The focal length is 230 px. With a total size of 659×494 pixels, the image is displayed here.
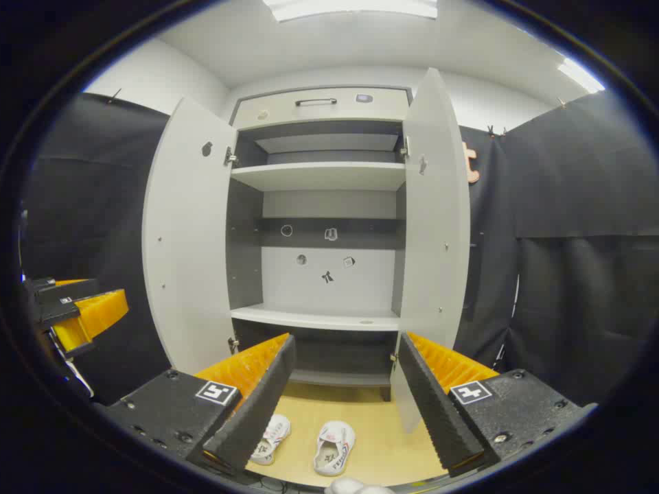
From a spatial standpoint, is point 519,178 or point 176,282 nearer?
point 176,282

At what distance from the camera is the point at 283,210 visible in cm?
72.6

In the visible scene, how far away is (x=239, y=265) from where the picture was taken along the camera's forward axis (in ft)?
1.872

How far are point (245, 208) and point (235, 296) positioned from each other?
0.922 feet

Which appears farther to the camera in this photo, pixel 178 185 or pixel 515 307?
pixel 515 307

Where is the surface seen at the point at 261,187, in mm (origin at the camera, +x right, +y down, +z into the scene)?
(-212, -209, 640)

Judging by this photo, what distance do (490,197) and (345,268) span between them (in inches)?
32.81

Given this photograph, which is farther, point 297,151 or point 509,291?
point 509,291

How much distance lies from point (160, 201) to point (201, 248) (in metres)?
0.151

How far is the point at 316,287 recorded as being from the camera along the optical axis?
72.2 centimetres

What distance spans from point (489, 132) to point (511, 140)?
0.142m

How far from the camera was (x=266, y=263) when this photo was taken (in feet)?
2.408

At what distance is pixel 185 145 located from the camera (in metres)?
0.303

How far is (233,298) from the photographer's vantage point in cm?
52.1

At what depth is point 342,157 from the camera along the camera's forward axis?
2.300 ft

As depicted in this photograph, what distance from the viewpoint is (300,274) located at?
2.380 feet

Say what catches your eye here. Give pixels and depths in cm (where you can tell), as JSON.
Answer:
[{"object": "shoe cabinet", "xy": [320, 227], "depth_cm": 71.4}, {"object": "wooden floor", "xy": [375, 440]}]

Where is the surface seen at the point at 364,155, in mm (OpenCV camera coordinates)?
(118, -361, 694)
